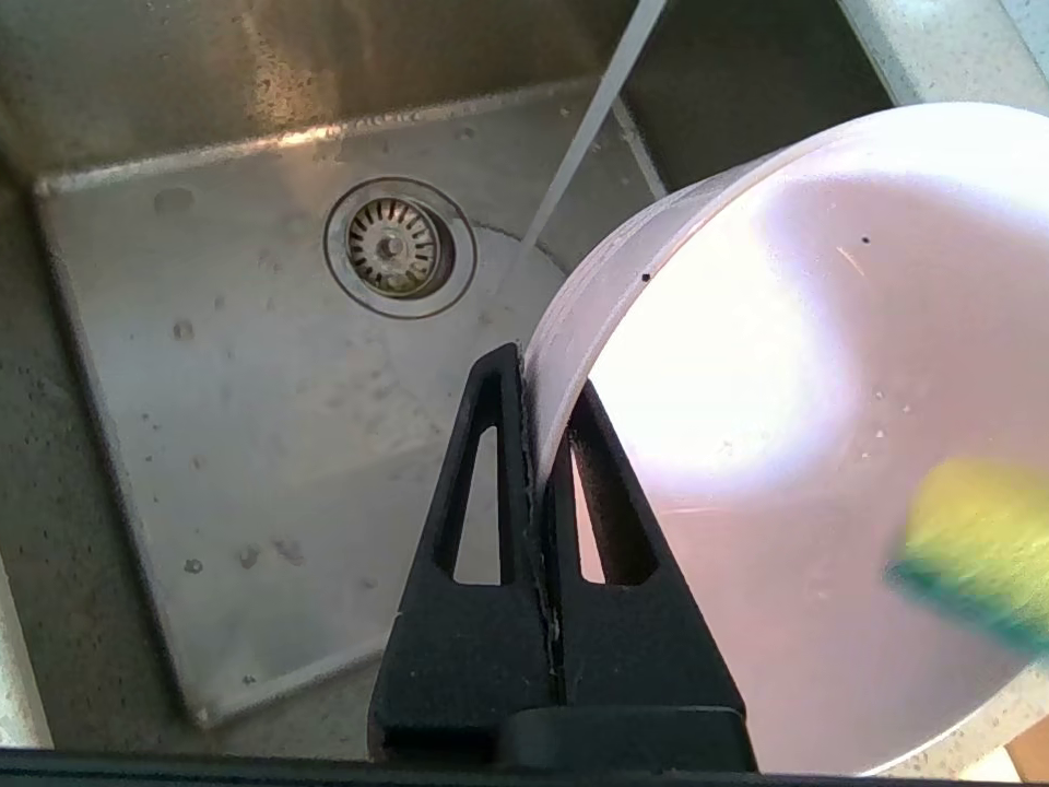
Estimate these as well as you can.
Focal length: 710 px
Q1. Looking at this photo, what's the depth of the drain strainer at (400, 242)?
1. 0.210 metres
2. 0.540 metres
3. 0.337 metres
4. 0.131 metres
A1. 2

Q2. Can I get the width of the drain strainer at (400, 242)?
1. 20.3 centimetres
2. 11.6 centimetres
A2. 2

